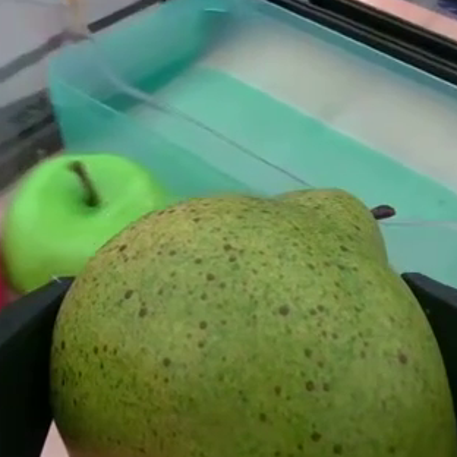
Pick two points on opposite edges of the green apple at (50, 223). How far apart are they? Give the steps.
Real size ≈ 6.5 cm
Opposite edges: (1, 262), (131, 161)
Size in pixels = √((131 − 1)² + (262 − 161)²) = 165 px
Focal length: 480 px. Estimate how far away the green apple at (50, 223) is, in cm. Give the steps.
Distance from the camera = focal length × real size ÷ size in pixels = 480 × 6.5 ÷ 165 = 18.9 cm
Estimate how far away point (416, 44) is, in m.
0.452
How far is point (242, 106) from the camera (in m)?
0.353
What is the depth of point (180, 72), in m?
0.358
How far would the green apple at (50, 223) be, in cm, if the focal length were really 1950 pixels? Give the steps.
Distance from the camera = focal length × real size ÷ size in pixels = 1950 × 6.5 ÷ 165 = 76.8 cm
